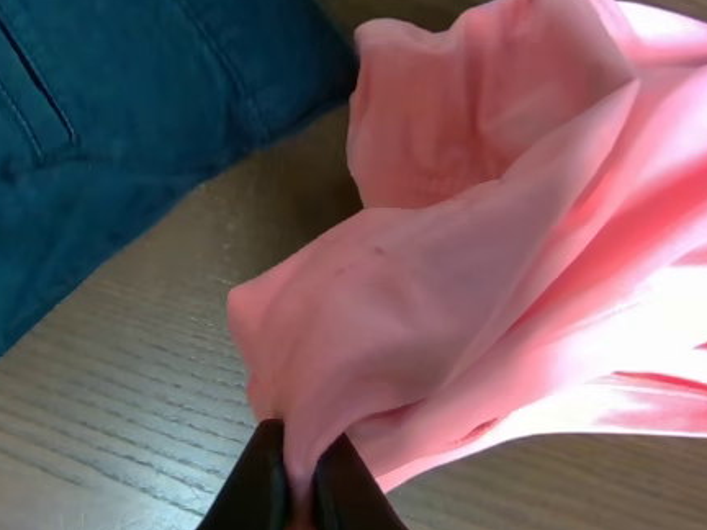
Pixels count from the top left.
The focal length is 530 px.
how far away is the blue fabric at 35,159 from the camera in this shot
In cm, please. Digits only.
15.5

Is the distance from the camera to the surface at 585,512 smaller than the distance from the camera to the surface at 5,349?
no

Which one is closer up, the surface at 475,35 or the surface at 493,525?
surface at 475,35

